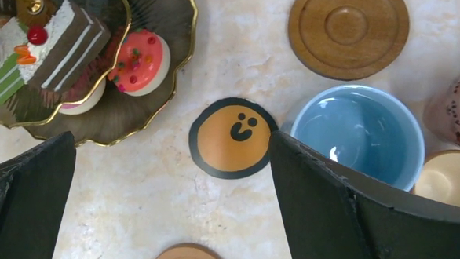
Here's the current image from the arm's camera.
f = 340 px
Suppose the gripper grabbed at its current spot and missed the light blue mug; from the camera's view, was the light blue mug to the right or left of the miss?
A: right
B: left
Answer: A
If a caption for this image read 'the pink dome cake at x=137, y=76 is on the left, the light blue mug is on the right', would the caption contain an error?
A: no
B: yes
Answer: A
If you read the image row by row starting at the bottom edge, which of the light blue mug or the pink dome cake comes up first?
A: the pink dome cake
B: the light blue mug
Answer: B
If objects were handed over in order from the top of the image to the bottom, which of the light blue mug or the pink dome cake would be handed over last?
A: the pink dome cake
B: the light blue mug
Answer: B
